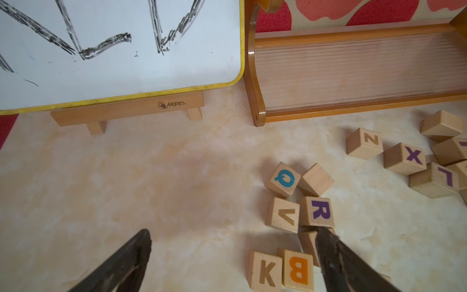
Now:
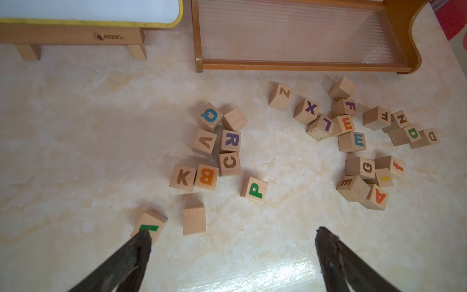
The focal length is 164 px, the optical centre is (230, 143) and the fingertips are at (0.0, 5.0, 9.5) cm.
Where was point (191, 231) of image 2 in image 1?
out of view
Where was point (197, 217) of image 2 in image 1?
out of view
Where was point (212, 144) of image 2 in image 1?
[297, 219]
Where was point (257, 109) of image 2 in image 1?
[334, 162]
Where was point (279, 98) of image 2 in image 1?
[365, 147]
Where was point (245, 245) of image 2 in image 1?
out of view
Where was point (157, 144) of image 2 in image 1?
[221, 218]
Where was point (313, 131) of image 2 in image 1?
[425, 186]
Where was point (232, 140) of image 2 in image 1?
[321, 210]
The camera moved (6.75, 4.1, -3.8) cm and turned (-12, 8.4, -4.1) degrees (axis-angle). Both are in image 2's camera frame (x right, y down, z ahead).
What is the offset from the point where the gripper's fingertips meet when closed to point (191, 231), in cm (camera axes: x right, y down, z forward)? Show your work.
In image 1: out of view, so can't triangulate
Depth by eye ≈ 21.0 cm
Right of the camera ≈ -5.0 cm
Down from the camera ≈ 10.6 cm
Offset = (right, down, depth) - fingertips = (-5.0, 10.6, 21.0) - (0.0, 5.0, 9.5) = (-5.0, 5.6, 11.5) cm
If I closed now, would that point be between the fingertips? no
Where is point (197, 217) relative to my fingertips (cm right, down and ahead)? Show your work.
In image 1: out of view, so can't triangulate
Depth by eye ≈ 21.4 cm
Right of the camera ≈ -4.3 cm
Down from the camera ≈ 9.1 cm
Offset = (right, down, depth) - fingertips = (-4.3, 9.1, 21.4) - (0.0, 5.0, 9.5) = (-4.3, 4.1, 11.9) cm
If I closed now, would that point be between the fingertips? no
